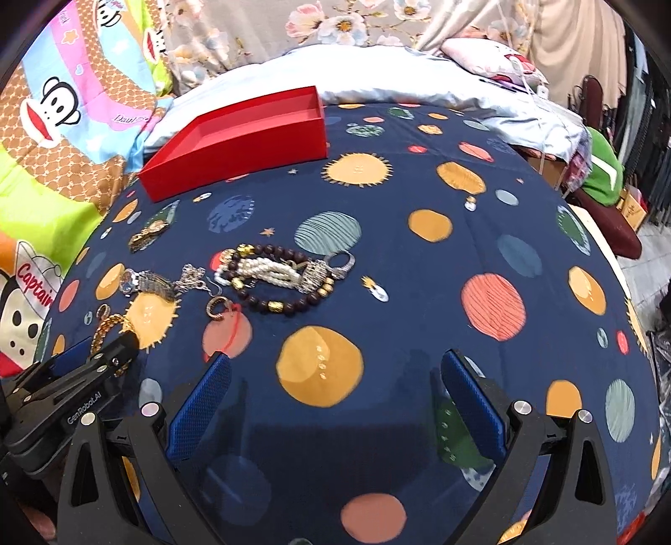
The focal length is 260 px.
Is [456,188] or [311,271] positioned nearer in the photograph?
[311,271]

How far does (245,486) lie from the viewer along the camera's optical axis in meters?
0.097

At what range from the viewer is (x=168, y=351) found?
14.7cm

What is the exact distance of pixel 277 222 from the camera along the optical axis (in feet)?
0.690

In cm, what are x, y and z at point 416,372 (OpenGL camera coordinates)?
(4.2, -4.8, -12.7)

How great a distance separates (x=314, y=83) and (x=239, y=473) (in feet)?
2.057

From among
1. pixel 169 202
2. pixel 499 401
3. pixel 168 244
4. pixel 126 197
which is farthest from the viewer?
pixel 126 197

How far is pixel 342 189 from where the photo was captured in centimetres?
22.9

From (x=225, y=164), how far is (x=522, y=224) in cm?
31.0

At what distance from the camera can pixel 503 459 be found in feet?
0.162

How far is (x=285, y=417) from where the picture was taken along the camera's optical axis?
120 millimetres

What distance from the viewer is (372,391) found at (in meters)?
0.124

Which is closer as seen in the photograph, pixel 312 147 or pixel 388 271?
pixel 388 271

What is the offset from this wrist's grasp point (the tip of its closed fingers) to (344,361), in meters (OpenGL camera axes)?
(0.003, -0.006, -0.007)

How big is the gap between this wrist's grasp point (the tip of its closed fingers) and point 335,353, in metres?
0.011

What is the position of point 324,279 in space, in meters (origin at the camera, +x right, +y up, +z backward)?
(-0.008, 0.002, -0.166)

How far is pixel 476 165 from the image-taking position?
24.8cm

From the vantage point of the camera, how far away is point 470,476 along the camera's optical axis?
8.9cm

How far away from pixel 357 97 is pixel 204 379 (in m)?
0.502

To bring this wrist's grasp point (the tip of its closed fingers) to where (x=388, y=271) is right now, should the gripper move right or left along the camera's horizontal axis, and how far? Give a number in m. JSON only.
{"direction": "right", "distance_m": 0.033}

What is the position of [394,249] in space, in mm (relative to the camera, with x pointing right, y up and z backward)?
(40, 23, -180)

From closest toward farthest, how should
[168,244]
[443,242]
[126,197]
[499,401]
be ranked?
[499,401] → [443,242] → [168,244] → [126,197]

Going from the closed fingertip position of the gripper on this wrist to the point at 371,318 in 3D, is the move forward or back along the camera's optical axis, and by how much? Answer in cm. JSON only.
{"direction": "forward", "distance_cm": 2.0}

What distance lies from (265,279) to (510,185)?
26.4 cm

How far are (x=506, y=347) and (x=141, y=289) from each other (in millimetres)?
277

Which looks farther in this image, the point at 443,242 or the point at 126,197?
the point at 126,197

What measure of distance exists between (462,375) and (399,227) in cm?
13.0
